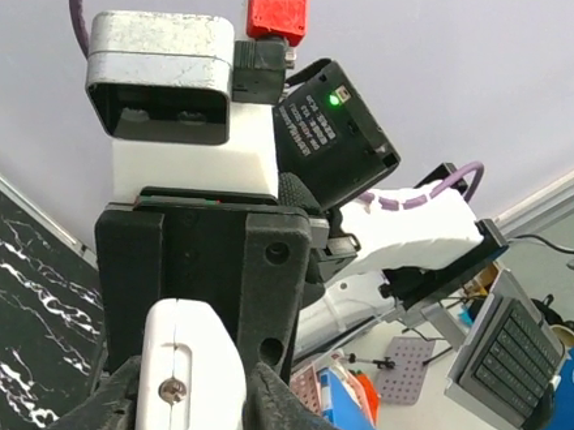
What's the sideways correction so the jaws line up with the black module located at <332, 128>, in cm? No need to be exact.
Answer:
Maybe 6 cm right.
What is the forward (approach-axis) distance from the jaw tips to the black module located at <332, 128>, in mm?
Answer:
Roughly 132 mm ahead of the tips.
